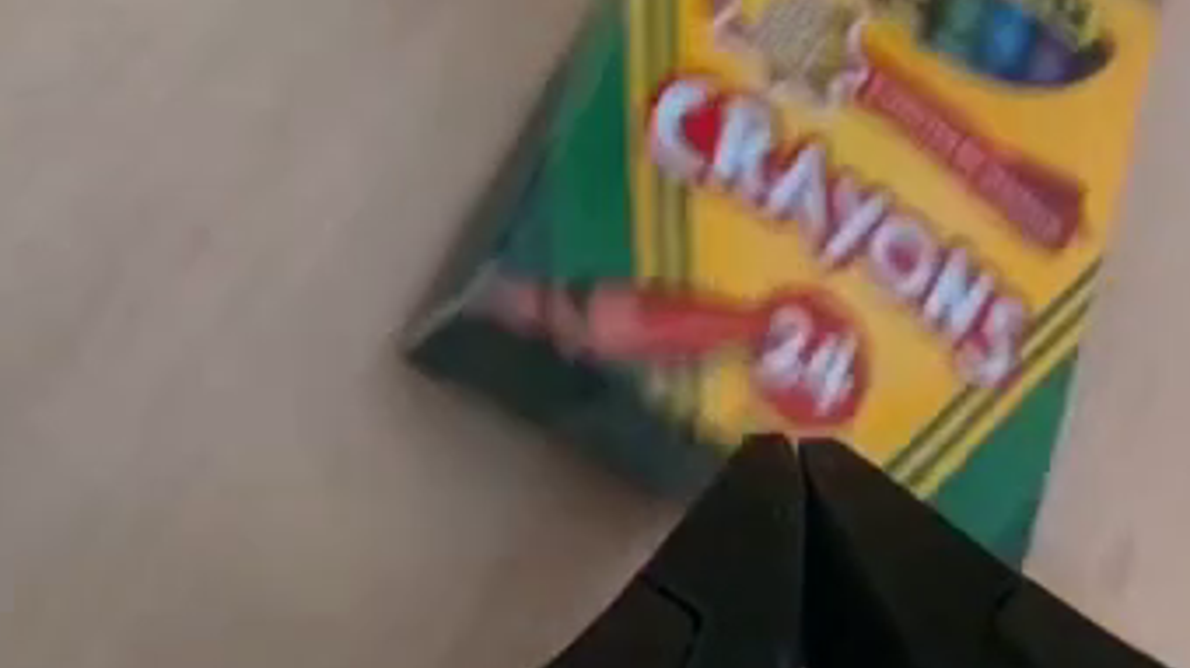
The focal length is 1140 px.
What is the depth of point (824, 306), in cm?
12.5
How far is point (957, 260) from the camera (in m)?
0.135
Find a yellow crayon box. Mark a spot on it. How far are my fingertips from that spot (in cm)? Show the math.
Where the fingertips would meet: pixel (800, 498), depth: about 11.0 cm
Yellow crayon box: pixel (792, 225), depth: about 12.6 cm
Forward = object depth - fingertip depth = 12.6 - 11.0 = 1.6 cm
Right of the fingertips: about 0.1 cm
Down from the fingertips: about -2.7 cm
Straight-line distance = sqrt(forward^2 + right^2 + down^2) = sqrt(1.6^2 + 0.1^2 + (-2.7)^2) = 3.1 cm
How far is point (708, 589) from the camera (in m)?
0.073
